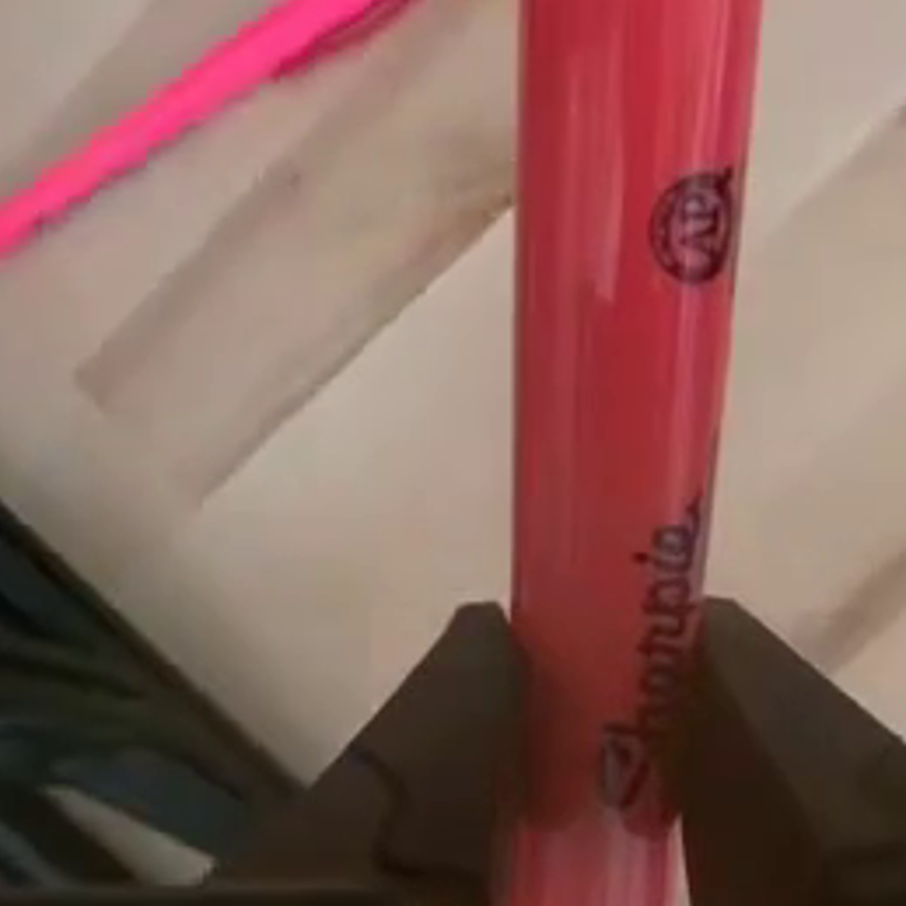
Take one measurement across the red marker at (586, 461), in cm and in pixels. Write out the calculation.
True size ≈ 1.6 cm
Edge pixels: (515, 459), (714, 465)
Size in pixels = sqrt((714 - 515)^2 + (465 - 459)^2) = 199 px
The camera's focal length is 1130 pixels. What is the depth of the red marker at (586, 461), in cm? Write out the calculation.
Distance from the camera = focal length * true size / size in pixels = 1130 * 1.6 / 199 = 9.1 cm
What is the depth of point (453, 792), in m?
0.07
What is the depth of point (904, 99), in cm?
26.2
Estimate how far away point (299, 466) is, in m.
0.29
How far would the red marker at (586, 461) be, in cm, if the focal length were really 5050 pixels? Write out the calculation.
Distance from the camera = focal length * true size / size in pixels = 5050 * 1.6 / 199 = 40.6 cm
